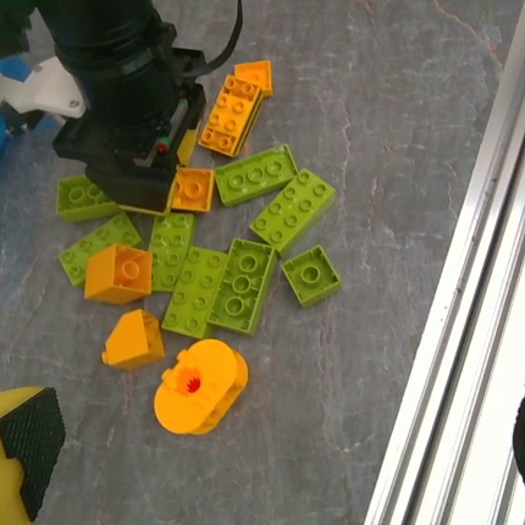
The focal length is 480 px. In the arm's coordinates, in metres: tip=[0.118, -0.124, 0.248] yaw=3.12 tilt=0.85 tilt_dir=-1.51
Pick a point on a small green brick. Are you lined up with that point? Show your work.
Small green brick: pixel (119, 231)
Where the gripper would land, going straight down: (328, 425)
Offset right in the picture ≈ -0.161 m
Offset up in the picture ≈ 0.145 m
Picture right, in the arm's axes = (cos(yaw), sin(yaw)) = (cos(3.12), sin(3.12)) = (-1.000, 0.022)
Picture up, in the arm's axes = (-sin(yaw), cos(yaw)) = (-0.022, -1.000)
Move = offset right * picture right + offset up * picture up = -0.161 * (-1.000, 0.022) + 0.145 * (-0.022, -1.000) = (0.158, -0.149) m
Target = tip + move = (0.118, -0.124) + (0.158, -0.149) = (0.276, -0.273) m
Length of the move = sqrt(0.158^2 + (-0.149)^2) = 0.217 m
Lined up (within 0.02 m)? 0.217 >= 0.02, so no
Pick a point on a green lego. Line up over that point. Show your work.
Green lego: pixel (305, 200)
Where the gripper would land, going straight down: (328, 425)
Offset right in the picture ≈ -0.010 m
Offset up in the picture ≈ 0.156 m
Picture right, in the arm's axes = (cos(yaw), sin(yaw)) = (cos(3.12), sin(3.12)) = (-1.000, 0.022)
Picture up, in the arm's axes = (-sin(yaw), cos(yaw)) = (-0.022, -1.000)
Move = offset right * picture right + offset up * picture up = -0.010 * (-1.000, 0.022) + 0.156 * (-0.022, -1.000) = (0.007, -0.156) m
Target = tip + move = (0.118, -0.124) + (0.007, -0.156) = (0.125, -0.280) m
Length of the move = sqrt(0.007^2 + (-0.156)^2) = 0.156 m
Lined up before the move (within 0.02 m)? 0.156 >= 0.02, so no
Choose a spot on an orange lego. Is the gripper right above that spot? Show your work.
Orange lego: pixel (199, 390)
Where the gripper would land, going straight down: (328, 425)
Offset right in the picture ≈ -0.080 m
Offset up in the picture ≈ 0.021 m
Picture right, in the arm's axes = (cos(yaw), sin(yaw)) = (cos(3.12), sin(3.12)) = (-1.000, 0.022)
Picture up, in the arm's axes = (-sin(yaw), cos(yaw)) = (-0.022, -1.000)
Move = offset right * picture right + offset up * picture up = -0.080 * (-1.000, 0.022) + 0.021 * (-0.022, -1.000) = (0.080, -0.023) m
Target = tip + move = (0.118, -0.124) + (0.080, -0.023) = (0.198, -0.147) m
Length of the move = sqrt(0.080^2 + (-0.023)^2) = 0.083 m
Lined up (within 0.02 m)? 0.083 >= 0.02, so no
